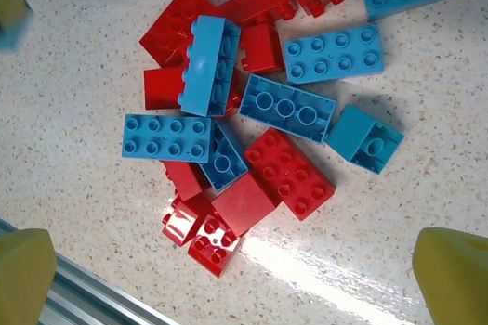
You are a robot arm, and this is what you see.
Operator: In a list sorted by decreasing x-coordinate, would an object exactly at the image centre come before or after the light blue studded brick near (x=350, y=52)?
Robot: After.
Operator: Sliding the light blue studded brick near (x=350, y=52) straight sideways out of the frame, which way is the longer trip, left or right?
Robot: Left.
